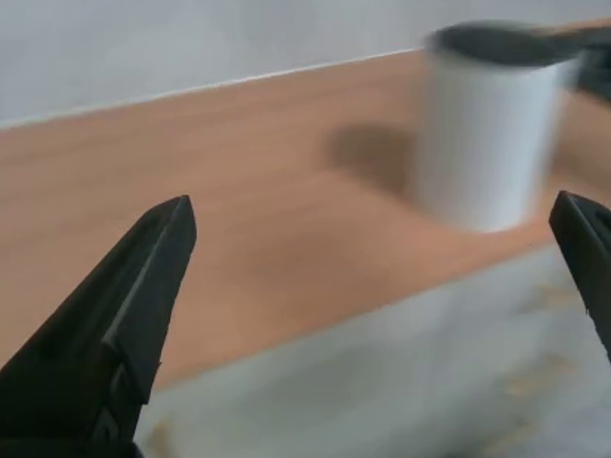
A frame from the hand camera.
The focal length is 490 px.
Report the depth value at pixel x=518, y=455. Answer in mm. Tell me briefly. From the lens, pixel x=518, y=455 is about 1126 mm away.
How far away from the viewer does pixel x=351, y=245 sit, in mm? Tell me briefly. Pixel x=351, y=245 appears at a camera distance of 560 mm.
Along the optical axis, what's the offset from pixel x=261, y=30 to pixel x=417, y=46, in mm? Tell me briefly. The front-to-back separation from pixel x=261, y=30 back to pixel x=417, y=46 is 151 mm.
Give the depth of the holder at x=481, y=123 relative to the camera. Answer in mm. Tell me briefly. The holder at x=481, y=123 lies at roughly 481 mm from the camera.
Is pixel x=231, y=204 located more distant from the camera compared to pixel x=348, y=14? No.
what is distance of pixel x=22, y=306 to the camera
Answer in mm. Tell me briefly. The distance from the camera to pixel x=22, y=306 is 517 mm.
